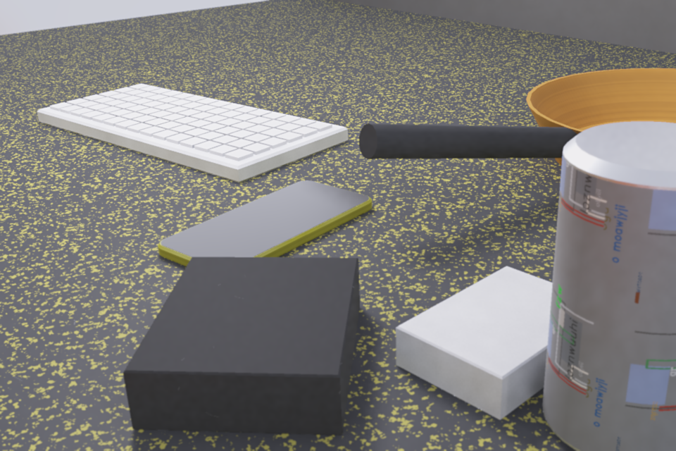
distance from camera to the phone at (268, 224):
0.52 m
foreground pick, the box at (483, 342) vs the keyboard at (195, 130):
the box
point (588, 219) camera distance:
0.27 m
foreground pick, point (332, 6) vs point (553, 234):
point (553, 234)
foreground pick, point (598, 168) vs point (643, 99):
point (598, 168)
